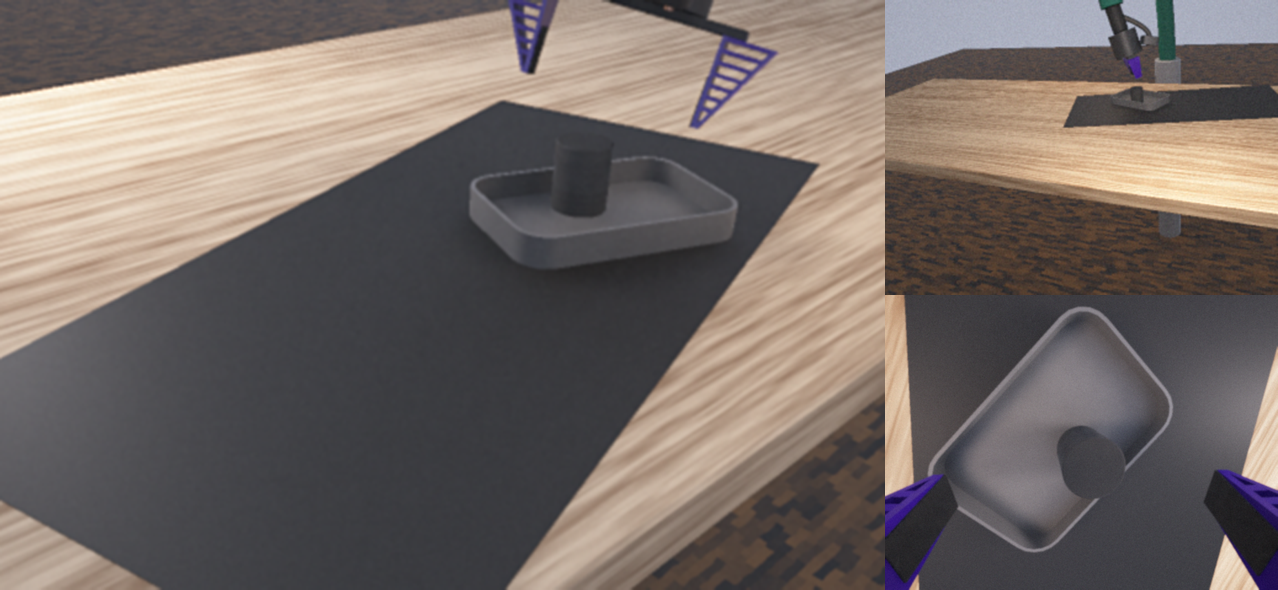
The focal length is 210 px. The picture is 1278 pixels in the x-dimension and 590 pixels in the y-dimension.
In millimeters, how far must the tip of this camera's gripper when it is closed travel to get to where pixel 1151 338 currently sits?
121

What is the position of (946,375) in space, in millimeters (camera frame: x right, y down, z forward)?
(-83, -40, 127)

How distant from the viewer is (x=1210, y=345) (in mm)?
153

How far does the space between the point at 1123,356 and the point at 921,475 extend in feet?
0.506

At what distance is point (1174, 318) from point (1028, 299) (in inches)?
3.85

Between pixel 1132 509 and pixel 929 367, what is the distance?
0.566 feet

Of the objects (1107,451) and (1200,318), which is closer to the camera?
(1107,451)

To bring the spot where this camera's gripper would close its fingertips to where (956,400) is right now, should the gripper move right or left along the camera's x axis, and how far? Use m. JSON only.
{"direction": "left", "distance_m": 0.078}

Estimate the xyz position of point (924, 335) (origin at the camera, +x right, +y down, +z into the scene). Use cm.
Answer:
(-9.1, -6.2, 12.0)

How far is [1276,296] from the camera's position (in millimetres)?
153

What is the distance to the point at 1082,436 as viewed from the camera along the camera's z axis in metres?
0.111

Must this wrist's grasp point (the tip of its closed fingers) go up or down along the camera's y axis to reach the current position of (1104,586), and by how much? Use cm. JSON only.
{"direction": "down", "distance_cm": 10.9}

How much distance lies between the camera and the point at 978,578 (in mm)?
160

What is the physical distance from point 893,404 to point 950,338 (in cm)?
5.3

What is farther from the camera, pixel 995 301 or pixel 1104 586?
pixel 1104 586

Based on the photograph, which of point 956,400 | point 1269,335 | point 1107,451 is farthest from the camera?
point 1269,335

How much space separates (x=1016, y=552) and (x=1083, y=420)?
0.114 metres

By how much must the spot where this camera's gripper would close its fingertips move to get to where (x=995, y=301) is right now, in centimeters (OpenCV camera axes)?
(-5.1, -10.1, 4.5)

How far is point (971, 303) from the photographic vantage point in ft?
0.397

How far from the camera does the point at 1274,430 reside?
180 mm

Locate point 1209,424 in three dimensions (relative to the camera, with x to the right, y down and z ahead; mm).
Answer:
(103, -14, 167)

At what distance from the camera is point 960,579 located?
157 millimetres

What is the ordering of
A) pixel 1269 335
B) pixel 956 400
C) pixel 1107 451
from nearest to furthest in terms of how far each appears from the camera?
pixel 1107 451 → pixel 956 400 → pixel 1269 335

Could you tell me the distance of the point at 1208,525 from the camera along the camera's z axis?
0.189 metres

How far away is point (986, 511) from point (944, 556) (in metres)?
0.051

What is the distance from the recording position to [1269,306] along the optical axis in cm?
15.4

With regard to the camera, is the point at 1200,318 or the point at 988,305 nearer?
the point at 988,305
